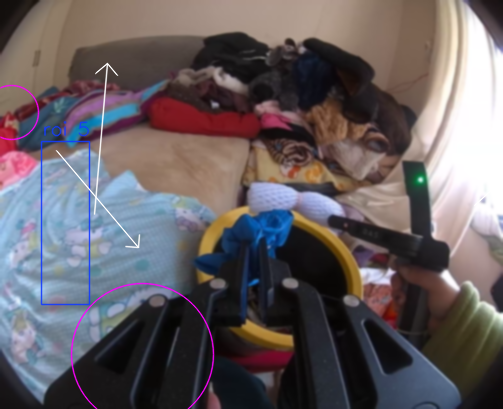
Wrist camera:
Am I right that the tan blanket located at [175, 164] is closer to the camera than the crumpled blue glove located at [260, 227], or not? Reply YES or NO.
NO
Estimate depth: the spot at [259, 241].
From the lens, the spot at [259, 241] is about 11.5 cm away.
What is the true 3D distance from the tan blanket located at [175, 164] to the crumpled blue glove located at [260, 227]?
A straight line from the tan blanket located at [175, 164] to the crumpled blue glove located at [260, 227] would be 45.7 cm long.
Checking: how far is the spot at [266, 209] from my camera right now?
From the lens, the spot at [266, 209] is about 25.5 cm away.
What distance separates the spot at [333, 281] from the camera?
The depth of the spot at [333, 281] is 32.3 cm.
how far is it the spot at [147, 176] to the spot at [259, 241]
The distance of the spot at [147, 176] from the spot at [259, 241] is about 40.7 cm.
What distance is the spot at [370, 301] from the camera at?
The distance from the camera to the spot at [370, 301] comes out to 48.9 cm.
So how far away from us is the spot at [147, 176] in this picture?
The range from the camera to the spot at [147, 176] is 42.0 cm.
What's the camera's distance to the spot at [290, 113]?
From the viewpoint of this photo, the spot at [290, 113] is 79.5 cm away.
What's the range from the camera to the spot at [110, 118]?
The spot at [110, 118] has a depth from the camera of 55.4 cm.
